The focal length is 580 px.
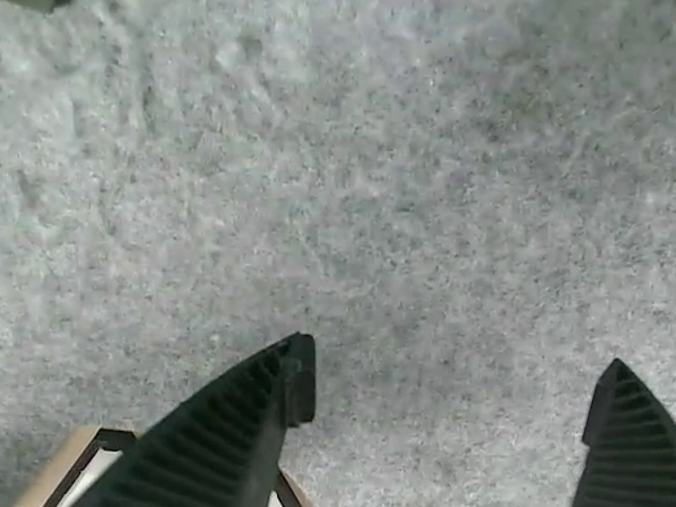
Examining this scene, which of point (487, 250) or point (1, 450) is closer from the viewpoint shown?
point (487, 250)

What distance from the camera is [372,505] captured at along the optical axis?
0.251 metres

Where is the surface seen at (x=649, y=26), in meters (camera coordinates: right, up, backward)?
(0.096, 0.070, -0.179)

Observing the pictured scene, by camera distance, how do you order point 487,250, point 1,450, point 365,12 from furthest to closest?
point 1,450 → point 487,250 → point 365,12

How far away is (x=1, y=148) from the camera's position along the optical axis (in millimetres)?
197

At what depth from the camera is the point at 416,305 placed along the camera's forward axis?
216 millimetres

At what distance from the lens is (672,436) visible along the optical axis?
0.094 metres

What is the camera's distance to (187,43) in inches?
7.24

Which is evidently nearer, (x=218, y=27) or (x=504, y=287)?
(x=218, y=27)

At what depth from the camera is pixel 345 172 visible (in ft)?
0.649

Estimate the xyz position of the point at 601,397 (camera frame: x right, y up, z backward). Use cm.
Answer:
(5.0, -2.8, -11.0)

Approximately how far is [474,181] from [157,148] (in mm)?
107

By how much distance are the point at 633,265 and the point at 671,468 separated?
13.5 cm

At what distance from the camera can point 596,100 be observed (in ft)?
0.614

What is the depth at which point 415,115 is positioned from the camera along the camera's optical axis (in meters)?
0.190

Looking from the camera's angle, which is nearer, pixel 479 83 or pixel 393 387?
pixel 479 83

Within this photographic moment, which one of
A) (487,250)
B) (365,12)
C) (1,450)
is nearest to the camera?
(365,12)

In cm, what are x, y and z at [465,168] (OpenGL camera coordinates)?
(4.3, 2.9, -19.6)

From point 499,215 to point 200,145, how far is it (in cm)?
10.5

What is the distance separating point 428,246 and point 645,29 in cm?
9.6

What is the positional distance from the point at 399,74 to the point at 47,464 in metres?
0.209

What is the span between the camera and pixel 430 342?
222mm

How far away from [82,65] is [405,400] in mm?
165
